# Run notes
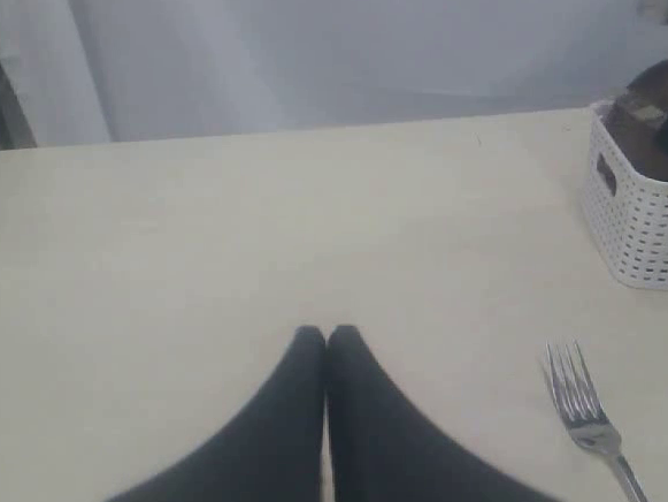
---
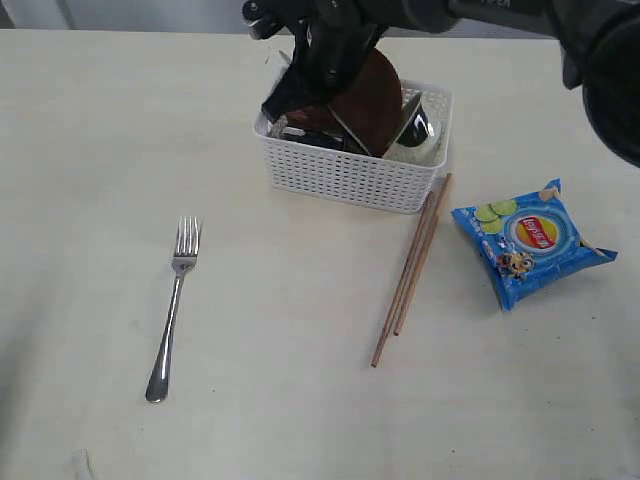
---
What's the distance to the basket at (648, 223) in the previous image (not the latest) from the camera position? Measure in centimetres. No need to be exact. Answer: About 40 centimetres.
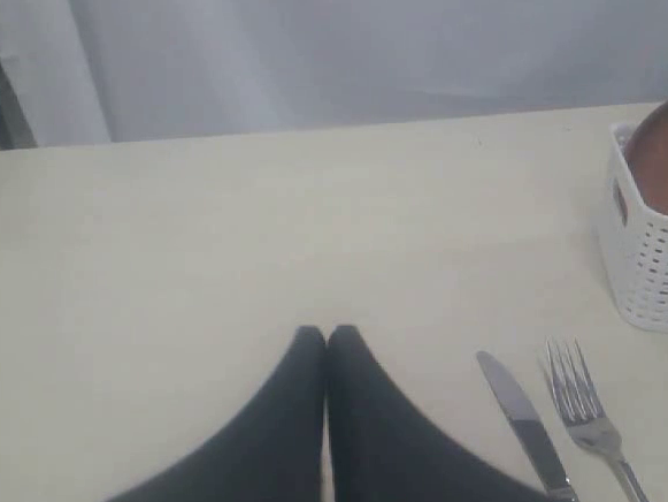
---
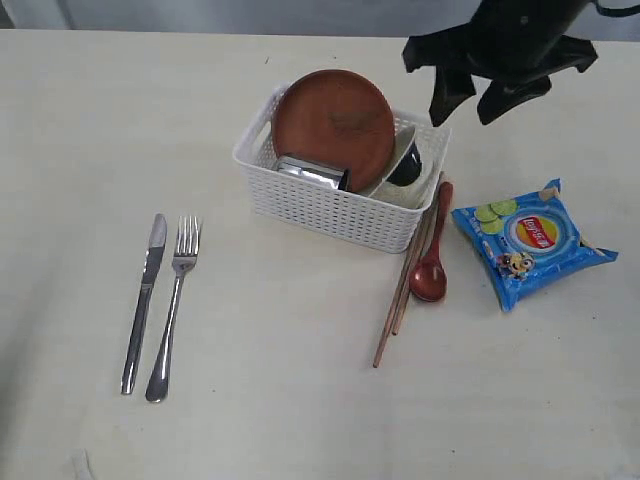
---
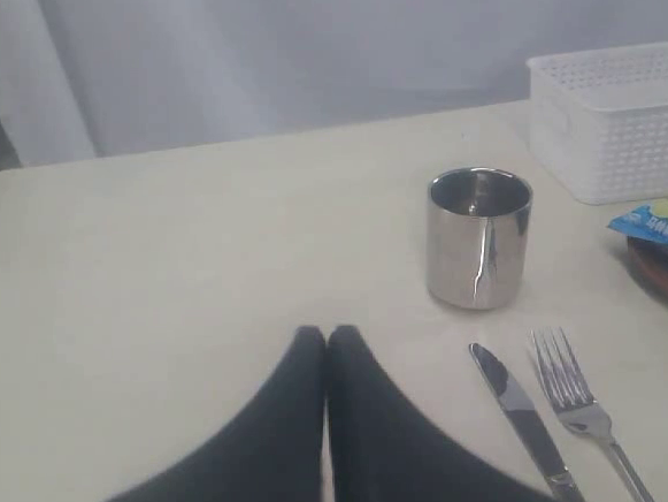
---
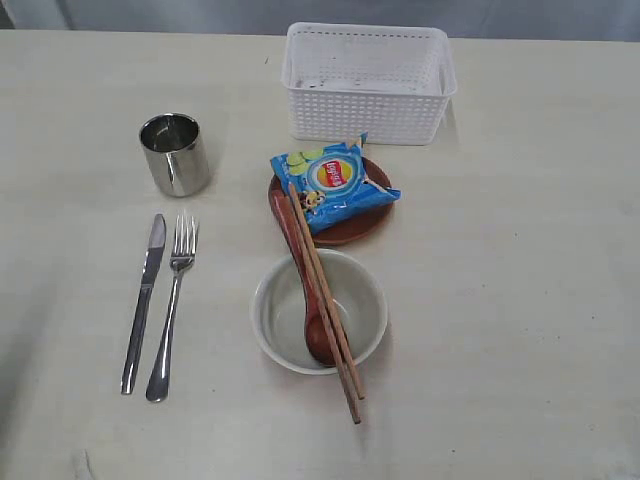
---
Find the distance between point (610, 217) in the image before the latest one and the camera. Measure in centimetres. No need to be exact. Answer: About 46 centimetres.
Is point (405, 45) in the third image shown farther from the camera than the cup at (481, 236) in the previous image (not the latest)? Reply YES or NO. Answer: YES.
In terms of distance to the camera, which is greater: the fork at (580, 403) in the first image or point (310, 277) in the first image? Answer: Point (310, 277) in the first image.
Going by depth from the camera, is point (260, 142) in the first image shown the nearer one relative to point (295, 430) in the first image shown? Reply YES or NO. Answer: NO.
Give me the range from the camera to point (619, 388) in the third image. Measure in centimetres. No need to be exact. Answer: About 36 centimetres.
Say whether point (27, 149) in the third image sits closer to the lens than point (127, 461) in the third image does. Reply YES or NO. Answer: NO.
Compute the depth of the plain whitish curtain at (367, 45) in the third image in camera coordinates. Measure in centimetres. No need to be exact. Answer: About 68 centimetres.
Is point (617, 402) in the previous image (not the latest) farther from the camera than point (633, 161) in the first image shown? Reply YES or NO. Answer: NO.
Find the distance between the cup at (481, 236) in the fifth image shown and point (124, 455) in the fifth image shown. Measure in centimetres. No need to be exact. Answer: About 24 centimetres.
